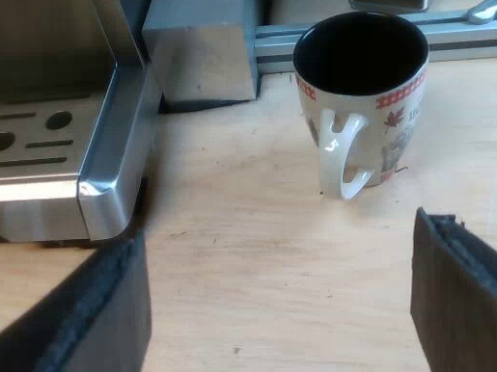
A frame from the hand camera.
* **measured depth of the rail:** 47.5 cm
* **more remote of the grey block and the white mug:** The grey block
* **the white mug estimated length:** 11.7 cm
